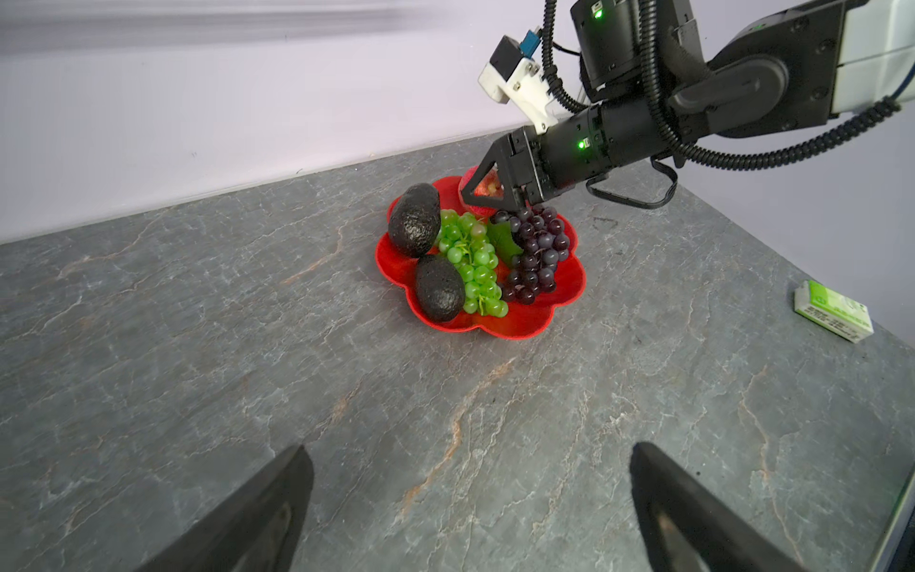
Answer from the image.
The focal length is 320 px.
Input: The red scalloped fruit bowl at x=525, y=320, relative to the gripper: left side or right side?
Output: right
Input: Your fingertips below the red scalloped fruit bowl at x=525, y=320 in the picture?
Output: yes
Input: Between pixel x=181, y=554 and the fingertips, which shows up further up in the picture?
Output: the fingertips
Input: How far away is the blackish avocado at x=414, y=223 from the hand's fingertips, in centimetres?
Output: roughly 28.1 cm
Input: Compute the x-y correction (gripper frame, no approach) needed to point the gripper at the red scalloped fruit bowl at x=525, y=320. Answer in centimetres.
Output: 7.6 cm right, then 10.9 cm down
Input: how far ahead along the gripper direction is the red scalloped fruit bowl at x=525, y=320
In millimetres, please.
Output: roughly 239 mm
